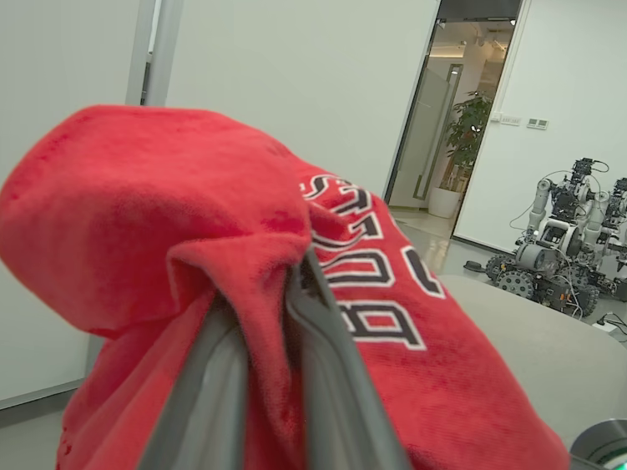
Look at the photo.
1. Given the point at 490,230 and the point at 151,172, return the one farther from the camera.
The point at 490,230.
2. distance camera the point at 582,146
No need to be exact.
12 feet.
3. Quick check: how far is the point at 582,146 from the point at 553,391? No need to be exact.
12 feet.
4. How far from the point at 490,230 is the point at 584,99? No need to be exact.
4 feet.
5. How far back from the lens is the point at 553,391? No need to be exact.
2 feet.
